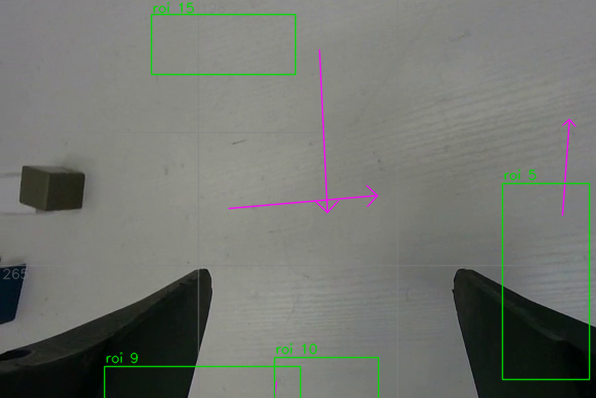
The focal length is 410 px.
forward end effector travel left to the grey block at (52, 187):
12 cm
